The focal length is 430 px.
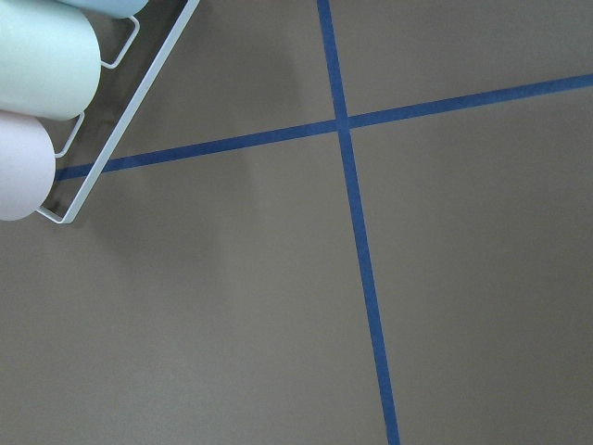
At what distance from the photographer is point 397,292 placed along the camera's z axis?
35.5 cm

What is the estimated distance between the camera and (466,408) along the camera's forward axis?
0.354m

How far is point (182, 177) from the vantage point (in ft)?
1.198

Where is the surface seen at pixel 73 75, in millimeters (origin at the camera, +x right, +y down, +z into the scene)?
(-137, -92, 264)

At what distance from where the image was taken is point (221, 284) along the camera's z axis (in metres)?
0.366

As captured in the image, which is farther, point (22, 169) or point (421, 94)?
point (421, 94)

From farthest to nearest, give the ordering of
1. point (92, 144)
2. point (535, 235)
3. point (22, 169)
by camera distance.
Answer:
point (92, 144), point (535, 235), point (22, 169)

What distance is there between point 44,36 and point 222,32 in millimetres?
149

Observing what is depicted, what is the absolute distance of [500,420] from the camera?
0.352 metres

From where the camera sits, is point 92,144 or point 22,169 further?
point 92,144

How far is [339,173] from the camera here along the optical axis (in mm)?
356

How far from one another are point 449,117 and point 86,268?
0.331 m

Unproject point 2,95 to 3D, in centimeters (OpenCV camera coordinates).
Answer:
(-16.8, -7.4, 24.4)

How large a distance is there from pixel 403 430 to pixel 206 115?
311 mm

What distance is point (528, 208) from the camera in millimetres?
345

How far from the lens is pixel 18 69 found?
9.46 inches

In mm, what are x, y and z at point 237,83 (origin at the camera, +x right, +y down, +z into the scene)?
(-49, -118, 359)

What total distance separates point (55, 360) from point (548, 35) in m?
0.494

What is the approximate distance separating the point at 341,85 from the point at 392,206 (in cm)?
10.7

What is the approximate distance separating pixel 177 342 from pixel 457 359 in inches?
9.25

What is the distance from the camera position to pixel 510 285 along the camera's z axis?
0.348 m

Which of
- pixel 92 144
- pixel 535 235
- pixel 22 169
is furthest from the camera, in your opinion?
pixel 92 144
